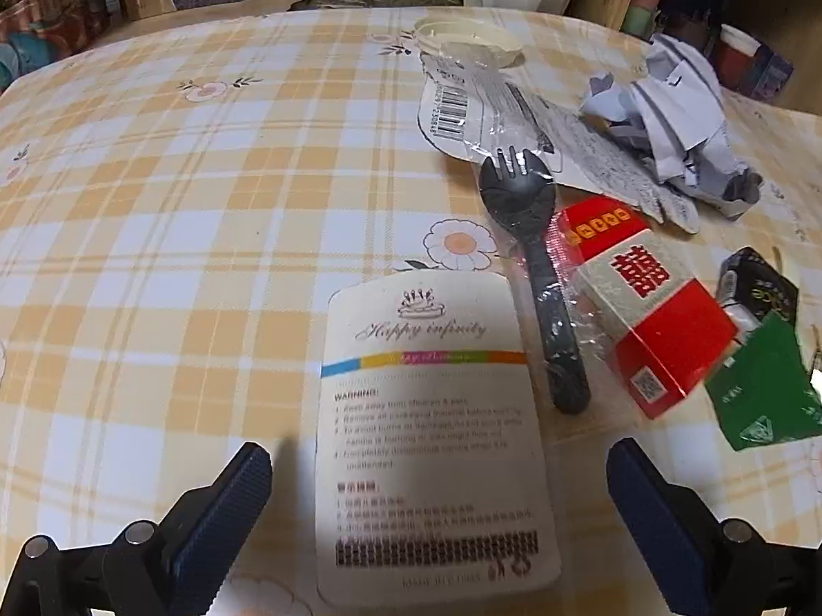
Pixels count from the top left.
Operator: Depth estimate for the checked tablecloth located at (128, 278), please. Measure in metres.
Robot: ~0.15 metres
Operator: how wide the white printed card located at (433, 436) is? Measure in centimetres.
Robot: ~7 centimetres
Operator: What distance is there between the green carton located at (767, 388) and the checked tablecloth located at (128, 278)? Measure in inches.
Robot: ~10 inches
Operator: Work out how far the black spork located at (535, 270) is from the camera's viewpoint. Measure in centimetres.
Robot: ~15 centimetres
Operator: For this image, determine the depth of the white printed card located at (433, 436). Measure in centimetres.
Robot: ~12 centimetres
